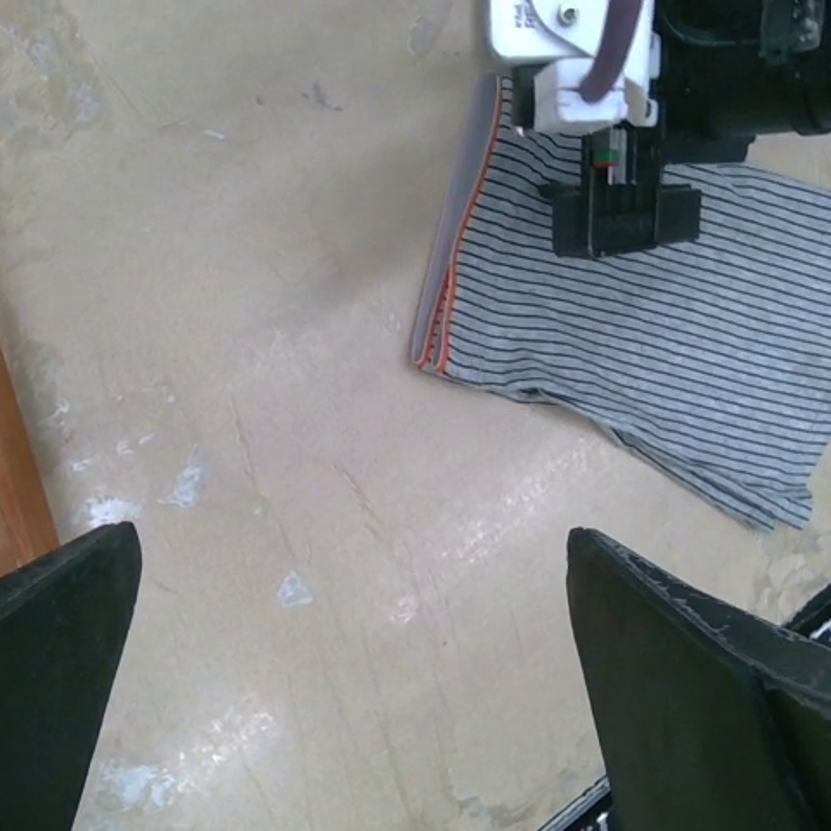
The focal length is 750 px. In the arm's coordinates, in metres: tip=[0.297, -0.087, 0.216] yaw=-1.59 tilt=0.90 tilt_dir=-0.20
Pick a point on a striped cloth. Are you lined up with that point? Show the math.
Striped cloth: pixel (700, 341)
Spot straight below the gripper: (271, 489)
Error right in the image ≈ 0.230 m
Error up in the image ≈ 0.078 m
Image right, in the arm's axes = (cos(yaw), sin(yaw)) = (cos(-1.59), sin(-1.59)) = (-0.019, -1.000)
Image up, in the arm's axes = (-sin(yaw), cos(yaw)) = (1.000, -0.019)
Move = error right × image right + error up × image up = 0.230 × (-0.019, -1.000) + 0.078 × (1.000, -0.019) = (0.074, -0.231) m
New position = tip + move = (0.297, -0.087) + (0.074, -0.231) = (0.371, -0.318) m
Distance to move = √(0.074² + (-0.231)²) = 0.243 m
Lined up (within 0.02 m)? 0.243 ≥ 0.02, so no
